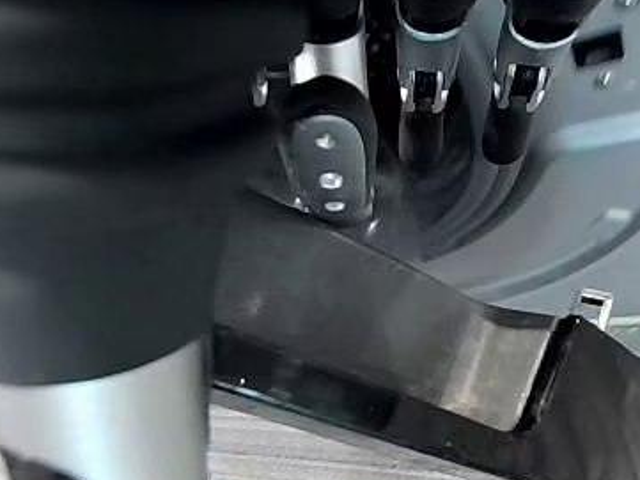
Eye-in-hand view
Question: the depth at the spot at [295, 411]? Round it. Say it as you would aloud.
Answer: fifteen centimetres

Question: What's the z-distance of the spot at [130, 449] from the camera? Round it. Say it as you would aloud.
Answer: seven centimetres

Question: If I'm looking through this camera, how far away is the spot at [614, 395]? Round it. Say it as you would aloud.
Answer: twenty-one centimetres

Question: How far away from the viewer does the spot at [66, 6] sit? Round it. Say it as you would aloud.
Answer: five centimetres

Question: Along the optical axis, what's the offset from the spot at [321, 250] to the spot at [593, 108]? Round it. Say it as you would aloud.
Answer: seven centimetres

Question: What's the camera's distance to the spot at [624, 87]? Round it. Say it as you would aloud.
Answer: twenty-two centimetres

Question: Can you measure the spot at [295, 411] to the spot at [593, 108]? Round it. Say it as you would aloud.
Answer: eighteen centimetres

